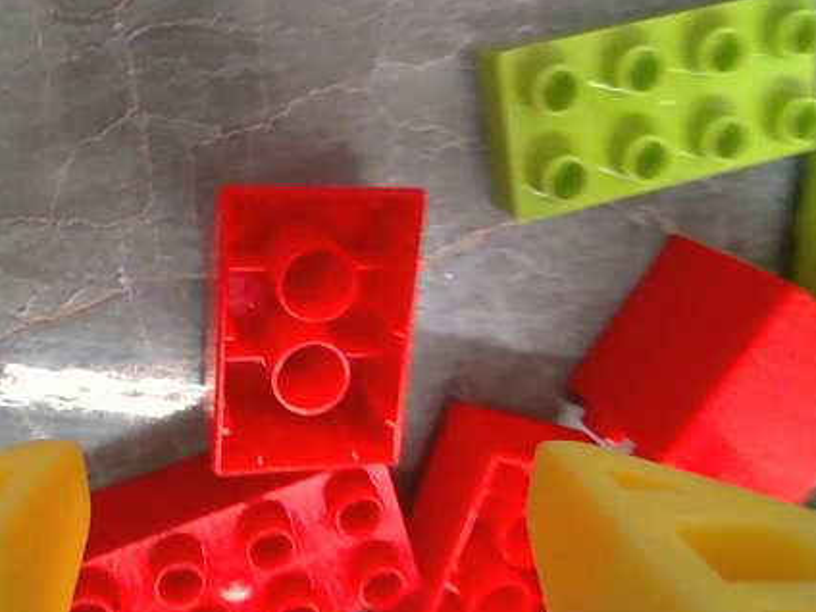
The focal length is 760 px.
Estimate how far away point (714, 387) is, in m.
0.129
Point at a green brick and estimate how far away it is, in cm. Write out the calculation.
Position in the image: (672, 99)
Edges: (644, 20), (677, 184)
Apparent size = sqrt((677 - 644)^2 + (184 - 20)^2) = 167 px
True size: about 3.1 cm
Depth = focal length * true size / apparent size = 760 * 3.1 / 167 = 14.1 cm
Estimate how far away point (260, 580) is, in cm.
13.5
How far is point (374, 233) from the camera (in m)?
0.127
